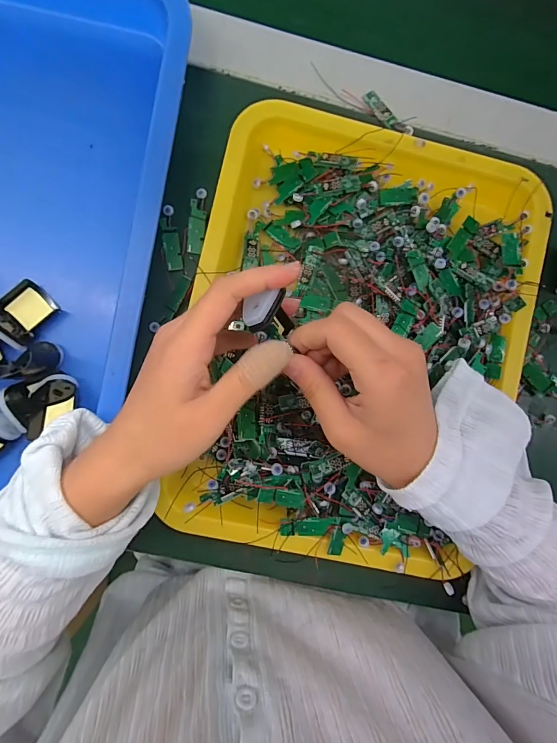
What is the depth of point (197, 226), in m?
0.305
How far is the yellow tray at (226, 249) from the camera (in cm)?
29.3
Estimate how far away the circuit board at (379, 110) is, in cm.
32.0
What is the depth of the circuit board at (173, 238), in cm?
30.6
